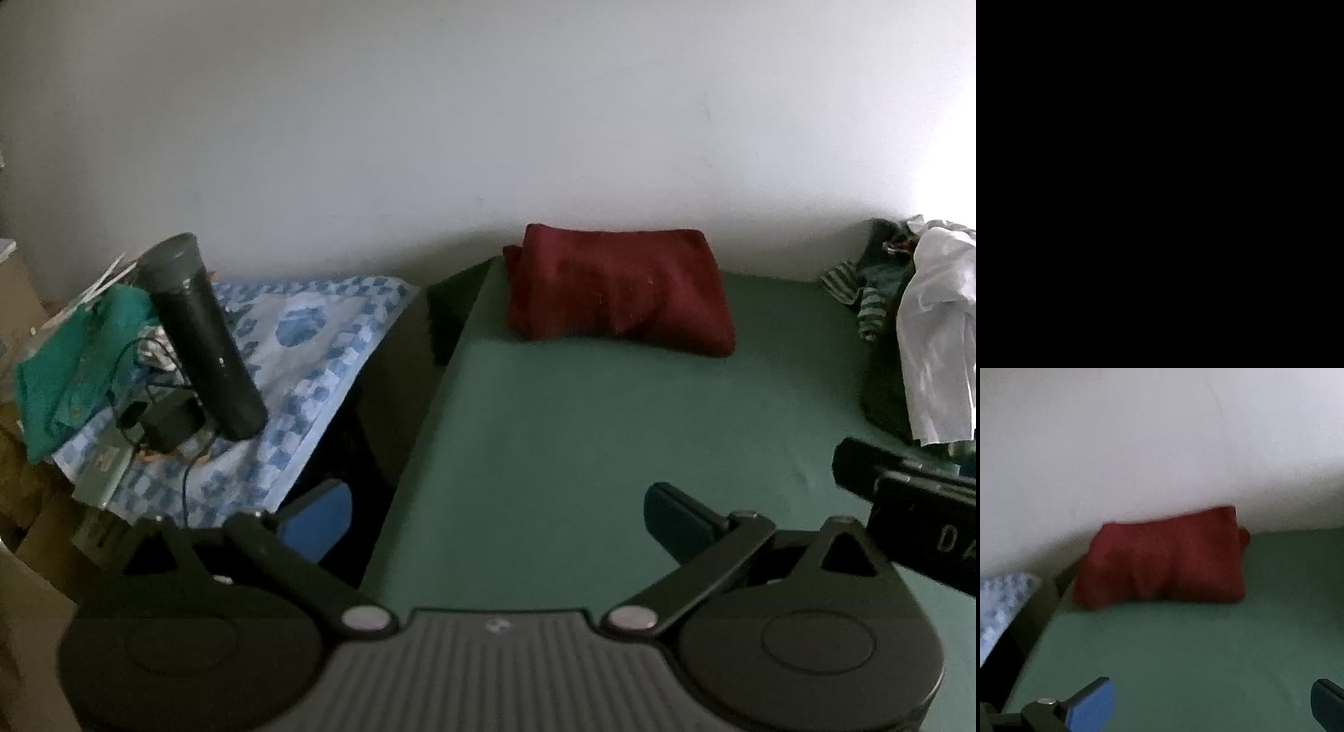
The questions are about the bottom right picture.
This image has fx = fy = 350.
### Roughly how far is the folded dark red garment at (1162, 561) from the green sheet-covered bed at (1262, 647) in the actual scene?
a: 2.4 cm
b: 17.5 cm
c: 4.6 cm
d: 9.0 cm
b

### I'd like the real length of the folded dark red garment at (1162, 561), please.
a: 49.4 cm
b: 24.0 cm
b

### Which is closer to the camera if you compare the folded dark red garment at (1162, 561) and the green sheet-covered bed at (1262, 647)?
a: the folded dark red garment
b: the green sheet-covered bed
b

